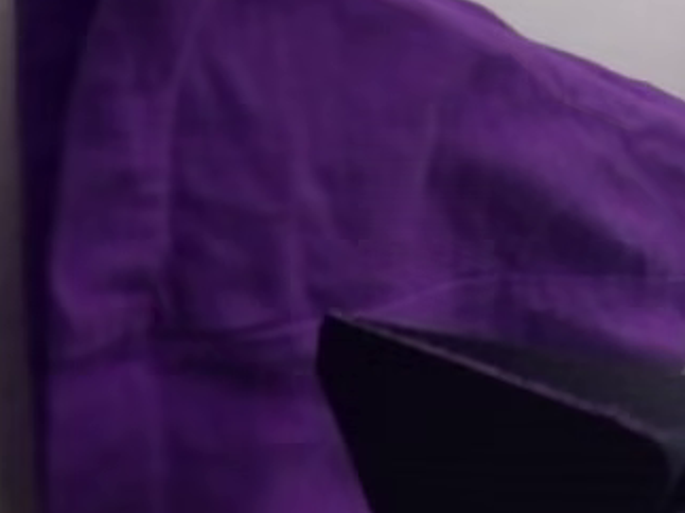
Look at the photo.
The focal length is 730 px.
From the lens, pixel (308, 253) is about 5.5in away.
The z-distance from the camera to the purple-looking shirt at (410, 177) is 6.3in.
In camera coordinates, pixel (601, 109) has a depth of 9.8in.
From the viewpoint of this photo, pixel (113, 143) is 4.4in away.
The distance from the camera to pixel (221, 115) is 4.8in.
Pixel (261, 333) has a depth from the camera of 5.3in.
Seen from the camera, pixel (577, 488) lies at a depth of 2.6in.
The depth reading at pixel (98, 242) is 4.6in.
